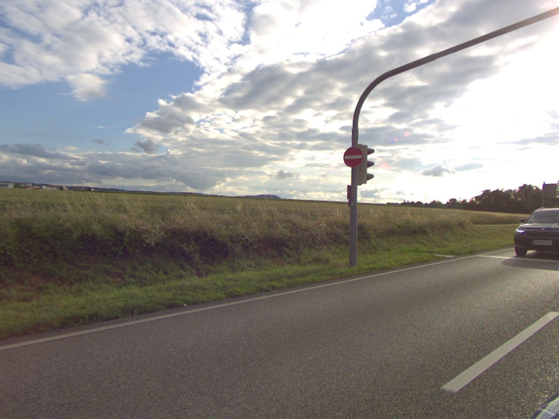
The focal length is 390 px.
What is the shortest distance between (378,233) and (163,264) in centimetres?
1144

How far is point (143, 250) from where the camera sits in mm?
10185

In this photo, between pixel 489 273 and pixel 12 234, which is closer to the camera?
pixel 12 234

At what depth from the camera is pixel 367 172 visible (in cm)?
1191

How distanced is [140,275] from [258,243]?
467 centimetres

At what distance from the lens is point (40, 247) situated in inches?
336

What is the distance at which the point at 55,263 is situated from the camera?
28.0 feet

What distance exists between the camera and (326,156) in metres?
11.9

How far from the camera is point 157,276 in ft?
30.5

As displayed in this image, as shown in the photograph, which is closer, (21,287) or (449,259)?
(21,287)

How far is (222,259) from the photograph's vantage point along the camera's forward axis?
1161 centimetres

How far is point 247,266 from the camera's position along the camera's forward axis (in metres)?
11.6

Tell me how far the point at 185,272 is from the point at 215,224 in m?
2.09

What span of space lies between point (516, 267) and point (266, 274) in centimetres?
676

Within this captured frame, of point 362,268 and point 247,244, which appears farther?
point 247,244

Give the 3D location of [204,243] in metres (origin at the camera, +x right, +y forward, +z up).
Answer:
(-2.26, 11.55, -0.99)

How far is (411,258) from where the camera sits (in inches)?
486

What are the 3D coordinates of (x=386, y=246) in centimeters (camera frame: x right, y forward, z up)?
(465, 1794, -158)

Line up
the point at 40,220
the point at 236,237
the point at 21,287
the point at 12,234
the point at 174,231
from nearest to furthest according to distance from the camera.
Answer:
1. the point at 21,287
2. the point at 12,234
3. the point at 40,220
4. the point at 174,231
5. the point at 236,237

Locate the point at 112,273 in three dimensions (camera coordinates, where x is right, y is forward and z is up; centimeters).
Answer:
(-399, 902, -147)

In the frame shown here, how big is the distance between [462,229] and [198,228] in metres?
20.1

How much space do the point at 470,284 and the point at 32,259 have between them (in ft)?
30.8

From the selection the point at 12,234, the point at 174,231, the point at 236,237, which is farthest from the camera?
the point at 236,237
